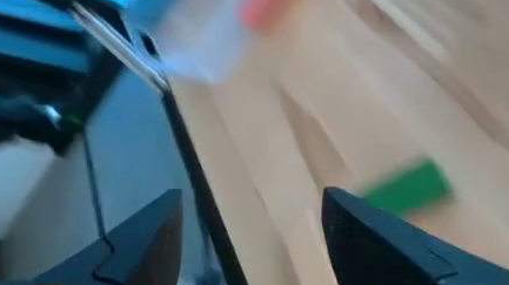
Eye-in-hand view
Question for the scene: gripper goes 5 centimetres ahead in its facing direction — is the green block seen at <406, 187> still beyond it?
Yes
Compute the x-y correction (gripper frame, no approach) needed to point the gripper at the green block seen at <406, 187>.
108 millimetres right / 61 millimetres down
